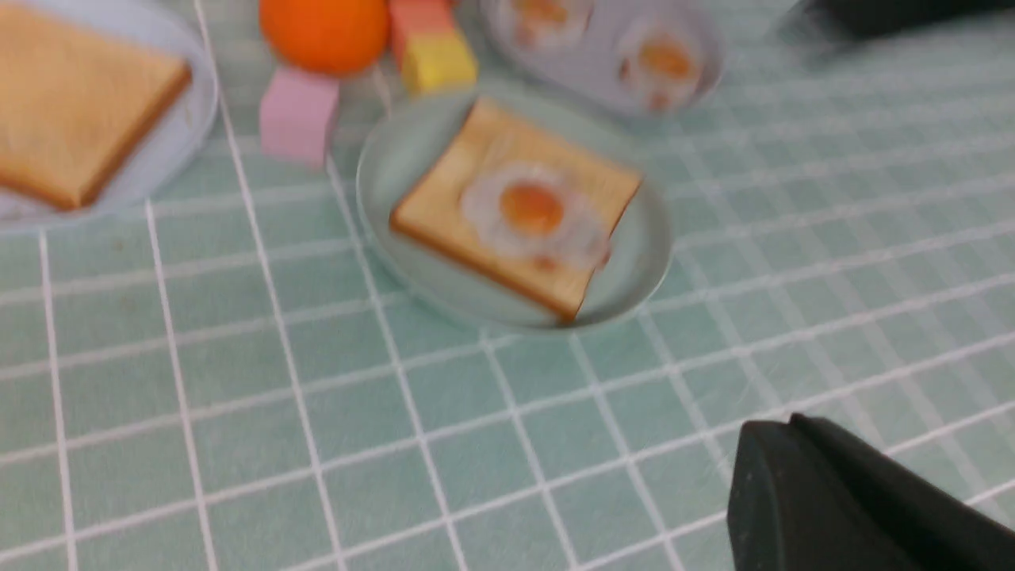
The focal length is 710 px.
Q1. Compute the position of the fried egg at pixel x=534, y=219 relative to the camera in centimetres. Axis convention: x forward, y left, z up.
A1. 38.8, -1.2, 4.1

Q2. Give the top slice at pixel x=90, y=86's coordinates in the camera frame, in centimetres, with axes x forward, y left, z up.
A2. 37.1, 21.8, 10.8

